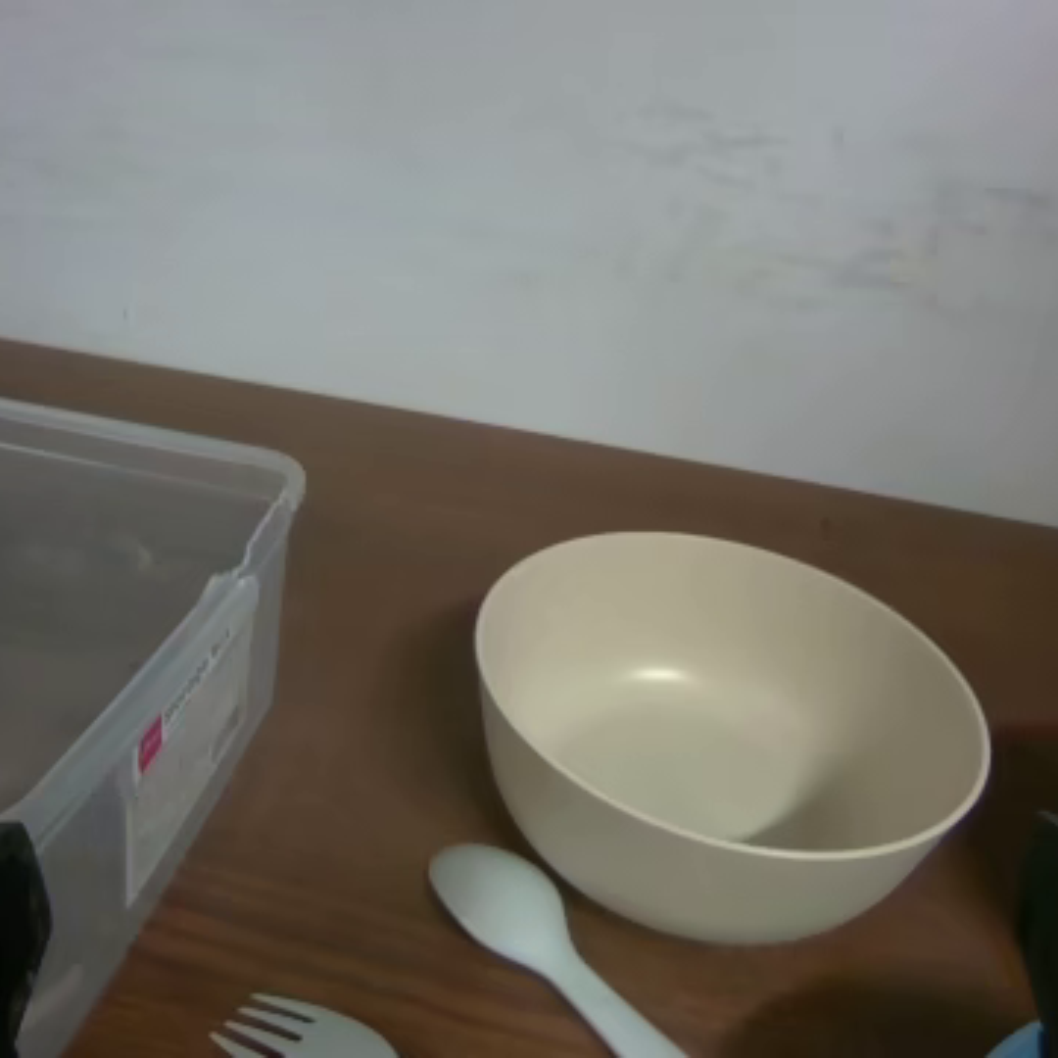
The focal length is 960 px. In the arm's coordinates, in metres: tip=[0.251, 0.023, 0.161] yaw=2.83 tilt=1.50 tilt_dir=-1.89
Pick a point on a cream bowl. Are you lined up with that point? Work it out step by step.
Cream bowl: pixel (739, 745)
Going straight down, the gripper lands: below the picture
Gap right in the picture ~ 0.111 m
Gap up in the picture ~ 0.223 m
Picture right, in the arm's axes = (cos(yaw), sin(yaw)) = (cos(2.83), sin(2.83)) = (-0.952, 0.307)
Picture up, in the arm's axes = (-sin(yaw), cos(yaw)) = (-0.307, -0.952)
Move = gap right * picture right + gap up * picture up = 0.111 * (-0.952, 0.307) + 0.223 * (-0.307, -0.952) = (-0.174, -0.178) m
New position = tip + move = (0.251, 0.023) + (-0.174, -0.178) = (0.077, -0.155) m
Distance to move = sqrt((-0.174)**2 + (-0.178)**2) = 0.249 m
Lined up (within 0.02 m)? 0.249 >= 0.02, so no
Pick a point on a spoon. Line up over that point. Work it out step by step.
Spoon: pixel (498, 894)
Going straight down, the gripper lands: below the picture
Gap right in the picture ~ 0.016 m
Gap up in the picture ~ 0.136 m
Picture right, in the arm's axes = (cos(yaw), sin(yaw)) = (cos(2.83), sin(2.83)) = (-0.952, 0.307)
Picture up, in the arm's axes = (-sin(yaw), cos(yaw)) = (-0.307, -0.952)
Move = gap right * picture right + gap up * picture up = 0.016 * (-0.952, 0.307) + 0.136 * (-0.307, -0.952) = (-0.057, -0.125) m
New position = tip + move = (0.251, 0.023) + (-0.057, -0.125) = (0.194, -0.102) m
Distance to move = sqrt((-0.057)**2 + (-0.125)**2) = 0.137 m
Lined up before the move (within 0.02 m)? 0.137 >= 0.02, so no
